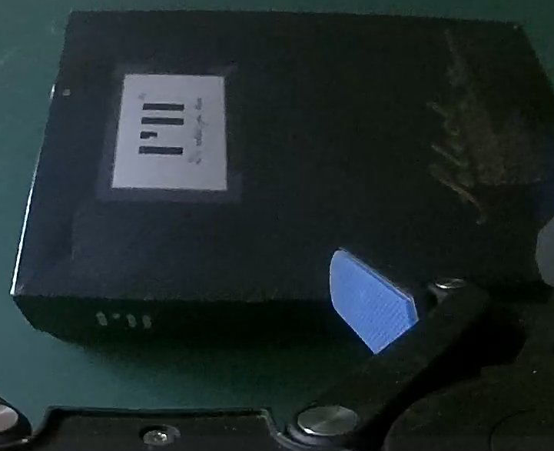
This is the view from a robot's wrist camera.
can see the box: 1
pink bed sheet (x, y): not in the image
